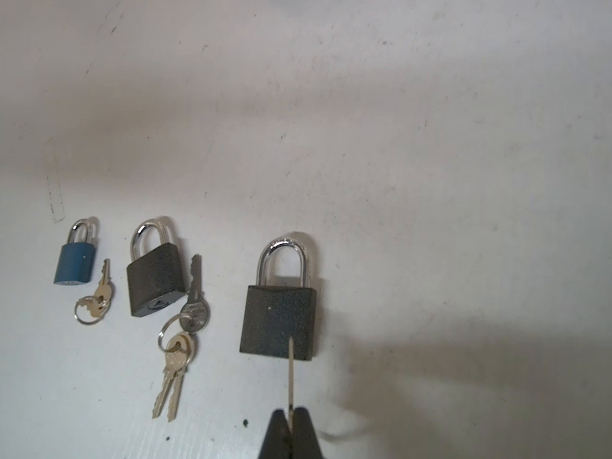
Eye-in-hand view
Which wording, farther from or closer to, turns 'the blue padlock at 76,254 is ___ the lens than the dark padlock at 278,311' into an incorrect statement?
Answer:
Closer to.
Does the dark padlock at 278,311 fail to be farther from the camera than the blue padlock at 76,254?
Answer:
Yes.
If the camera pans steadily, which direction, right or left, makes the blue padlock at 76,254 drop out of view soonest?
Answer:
Right.
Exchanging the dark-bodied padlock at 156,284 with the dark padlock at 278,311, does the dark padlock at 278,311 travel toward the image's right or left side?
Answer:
Left.
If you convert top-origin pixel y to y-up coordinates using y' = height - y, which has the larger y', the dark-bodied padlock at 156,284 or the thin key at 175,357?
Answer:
The dark-bodied padlock.
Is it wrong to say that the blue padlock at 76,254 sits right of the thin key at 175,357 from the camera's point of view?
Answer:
Yes.
